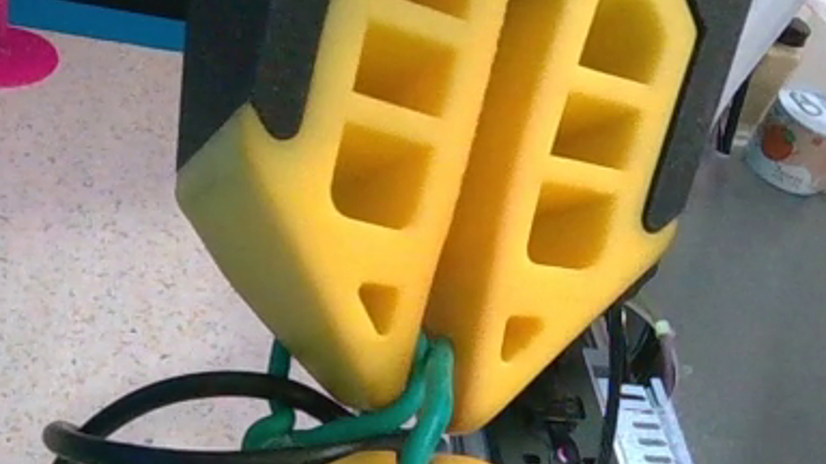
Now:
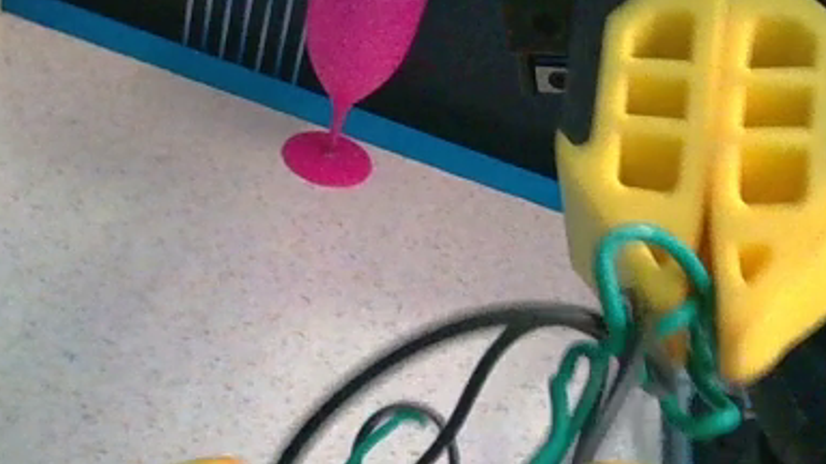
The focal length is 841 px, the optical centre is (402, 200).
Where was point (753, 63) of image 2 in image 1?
moved
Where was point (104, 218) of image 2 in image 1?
out of view
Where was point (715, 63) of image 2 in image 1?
moved
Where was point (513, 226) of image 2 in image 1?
hidden
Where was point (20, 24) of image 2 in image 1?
out of view
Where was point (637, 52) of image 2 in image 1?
moved
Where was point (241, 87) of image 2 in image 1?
out of view
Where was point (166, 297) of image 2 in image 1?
out of view
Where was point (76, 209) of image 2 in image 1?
out of view
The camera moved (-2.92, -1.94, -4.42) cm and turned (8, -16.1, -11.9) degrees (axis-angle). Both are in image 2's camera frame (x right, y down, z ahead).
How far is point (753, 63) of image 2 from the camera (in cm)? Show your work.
In image 1: it moved, so can't triangulate
Estimated depth ~ 14.3 cm
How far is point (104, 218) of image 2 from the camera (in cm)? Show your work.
In image 1: out of view, so can't triangulate
Estimated depth ~ 57.2 cm
